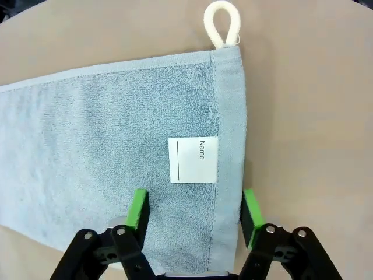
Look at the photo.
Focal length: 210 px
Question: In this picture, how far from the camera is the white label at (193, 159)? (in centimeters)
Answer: Close to 14.1 centimeters.

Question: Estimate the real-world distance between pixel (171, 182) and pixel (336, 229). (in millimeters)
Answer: 153 millimeters or so.

